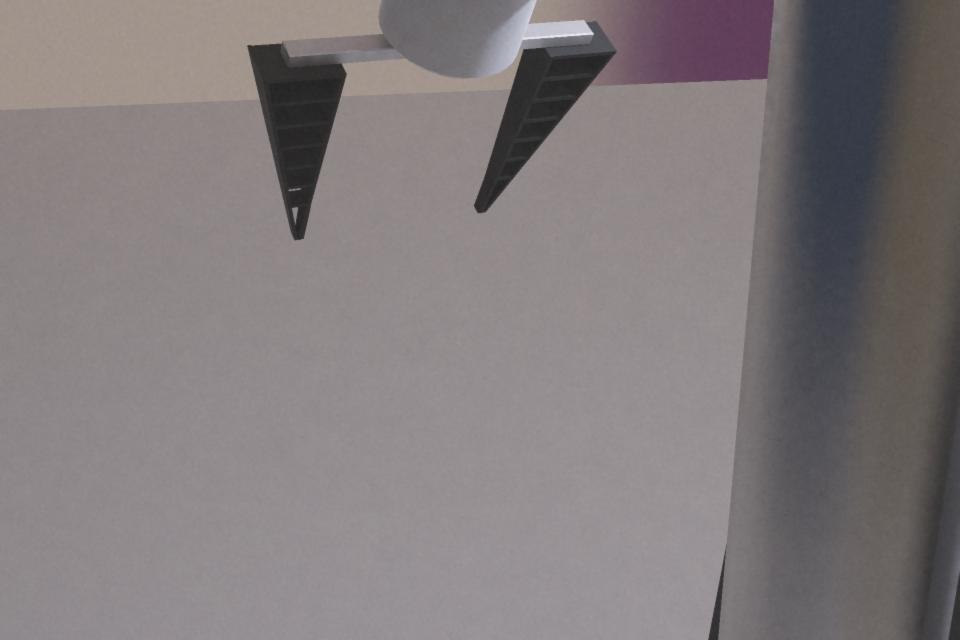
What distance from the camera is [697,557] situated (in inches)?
91.88

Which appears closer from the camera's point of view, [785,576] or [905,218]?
[905,218]

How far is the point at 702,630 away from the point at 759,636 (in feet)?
6.535

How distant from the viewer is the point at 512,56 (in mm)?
449

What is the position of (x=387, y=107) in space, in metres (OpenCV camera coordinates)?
(-0.370, -0.850, 4.754)

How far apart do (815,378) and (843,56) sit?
60mm

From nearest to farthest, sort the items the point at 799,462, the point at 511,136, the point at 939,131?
the point at 939,131, the point at 799,462, the point at 511,136

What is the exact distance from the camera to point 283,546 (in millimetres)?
2292

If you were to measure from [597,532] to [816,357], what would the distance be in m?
2.210

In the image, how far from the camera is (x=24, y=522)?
2.312 m

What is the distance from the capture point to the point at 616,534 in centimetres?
238.4

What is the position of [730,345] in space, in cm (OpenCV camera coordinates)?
(65.9, 6.7, 312.6)

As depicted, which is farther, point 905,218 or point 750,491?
point 750,491

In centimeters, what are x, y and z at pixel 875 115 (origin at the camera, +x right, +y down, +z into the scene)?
(6.8, -3.5, 20.5)

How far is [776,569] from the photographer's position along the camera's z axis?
24.2 cm

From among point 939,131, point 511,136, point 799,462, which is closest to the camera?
point 939,131

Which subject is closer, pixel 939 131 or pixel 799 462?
pixel 939 131

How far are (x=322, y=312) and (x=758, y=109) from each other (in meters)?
2.596

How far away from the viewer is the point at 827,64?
0.680ft

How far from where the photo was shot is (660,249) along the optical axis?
3656mm

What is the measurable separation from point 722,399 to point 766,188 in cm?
270.9

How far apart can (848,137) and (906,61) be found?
0.052 ft

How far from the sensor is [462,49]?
430mm
